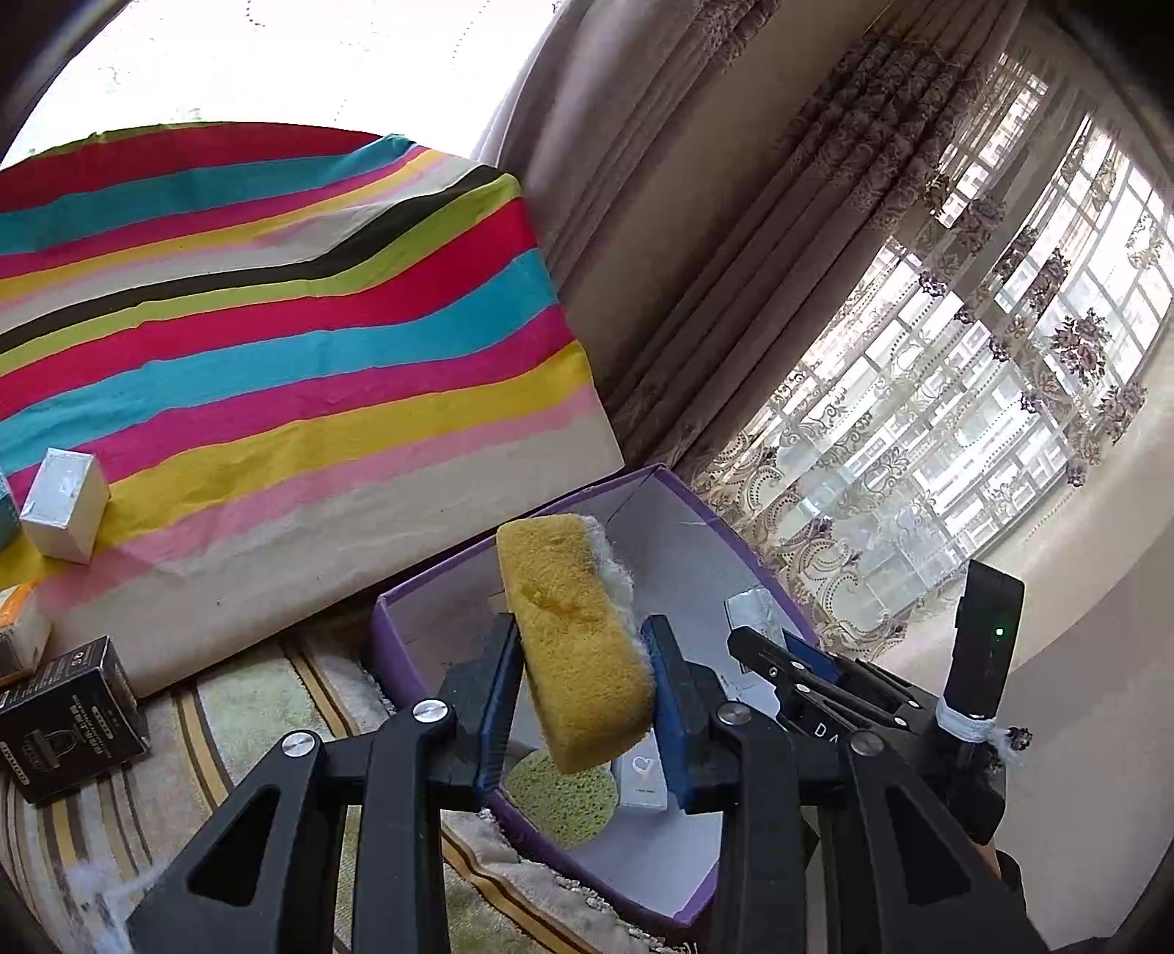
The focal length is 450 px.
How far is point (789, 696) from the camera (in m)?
0.159
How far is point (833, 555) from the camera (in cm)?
98.5
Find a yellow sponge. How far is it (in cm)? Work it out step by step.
Location: (573, 638)
Edge pixels: (524, 653), (638, 622)
Size in the image = √((638 - 524)² + (653 - 622)²) = 118 px
Real size ≈ 2.8 cm
Distance from the camera = focal length × real size / size in the image = 450 × 2.8 / 118 = 10.7 cm
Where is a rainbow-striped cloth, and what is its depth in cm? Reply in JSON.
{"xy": [293, 351], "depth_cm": 28.5}
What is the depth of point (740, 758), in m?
0.066
